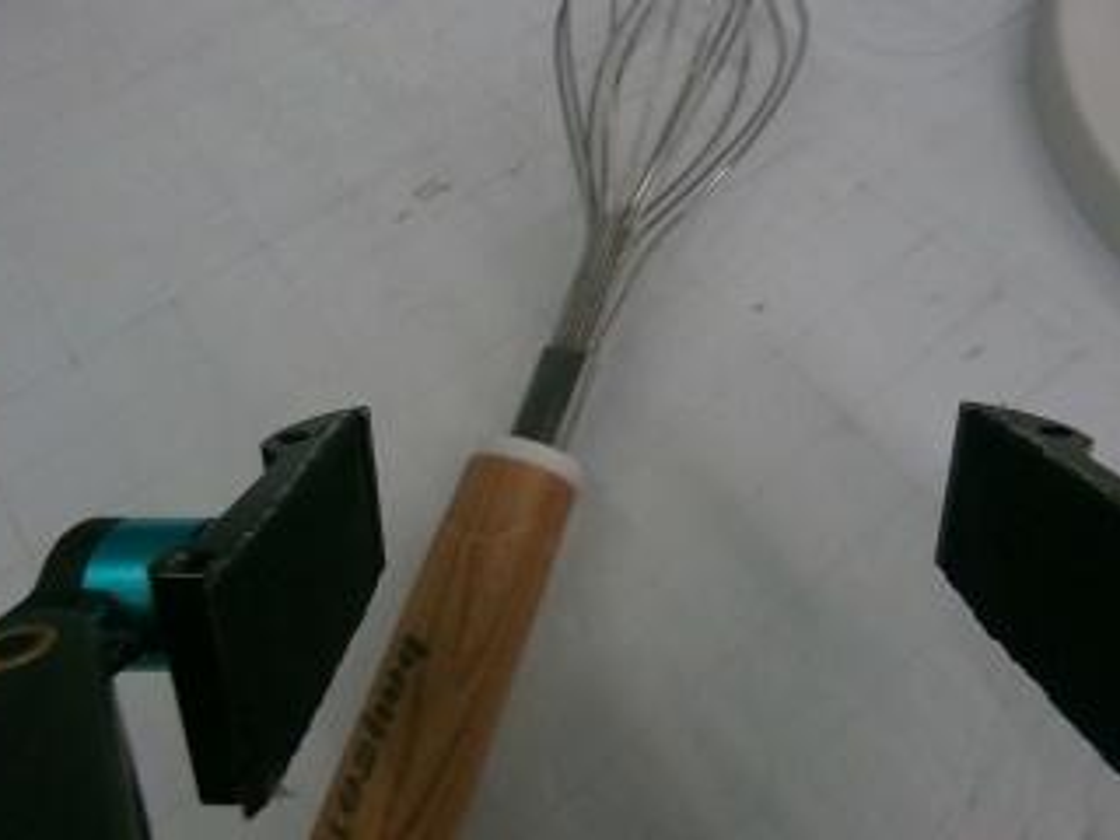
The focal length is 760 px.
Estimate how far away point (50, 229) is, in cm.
18.3
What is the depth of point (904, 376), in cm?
15.2
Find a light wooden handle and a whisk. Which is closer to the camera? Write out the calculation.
Light wooden handle: at (407, 775), depth: about 10.3 cm
Whisk: at (670, 106), depth: about 18.9 cm
Comparison: 10.3 < 18.9
Answer: light wooden handle
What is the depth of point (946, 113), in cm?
18.3
